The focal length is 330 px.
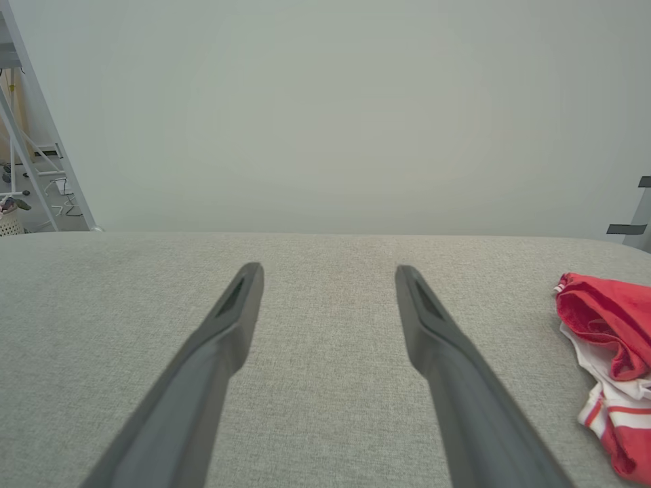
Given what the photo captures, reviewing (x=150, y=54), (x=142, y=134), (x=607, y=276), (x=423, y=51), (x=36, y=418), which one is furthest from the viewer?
(x=142, y=134)

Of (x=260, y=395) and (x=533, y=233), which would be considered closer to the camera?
(x=260, y=395)

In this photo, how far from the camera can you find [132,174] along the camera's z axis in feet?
2.42

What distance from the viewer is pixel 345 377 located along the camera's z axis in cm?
24.9

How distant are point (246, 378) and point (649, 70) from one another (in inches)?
27.69

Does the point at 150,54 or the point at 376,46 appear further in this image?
the point at 150,54

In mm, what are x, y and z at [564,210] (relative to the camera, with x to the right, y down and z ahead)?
(441, -62, 618)

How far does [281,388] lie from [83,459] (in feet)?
0.44

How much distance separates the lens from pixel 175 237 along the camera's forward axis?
0.49 metres

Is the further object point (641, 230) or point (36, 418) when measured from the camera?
point (641, 230)

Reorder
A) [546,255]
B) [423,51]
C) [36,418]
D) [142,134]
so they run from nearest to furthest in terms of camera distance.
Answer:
[36,418] < [546,255] < [423,51] < [142,134]

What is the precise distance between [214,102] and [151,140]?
0.577 feet

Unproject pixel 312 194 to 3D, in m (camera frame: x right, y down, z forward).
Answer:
(-0.028, -0.100, 0.684)

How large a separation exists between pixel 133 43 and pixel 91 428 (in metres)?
0.66

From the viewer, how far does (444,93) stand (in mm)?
555

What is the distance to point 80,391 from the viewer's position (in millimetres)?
246

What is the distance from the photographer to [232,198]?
2.369 ft

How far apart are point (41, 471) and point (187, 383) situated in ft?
0.77

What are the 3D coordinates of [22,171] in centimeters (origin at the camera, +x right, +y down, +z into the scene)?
(-218.6, -52.2, 227.2)

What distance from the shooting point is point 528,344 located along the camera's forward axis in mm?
272

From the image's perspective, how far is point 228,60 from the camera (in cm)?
58.3

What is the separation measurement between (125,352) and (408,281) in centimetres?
27.8

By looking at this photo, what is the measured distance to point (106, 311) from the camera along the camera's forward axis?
326 mm
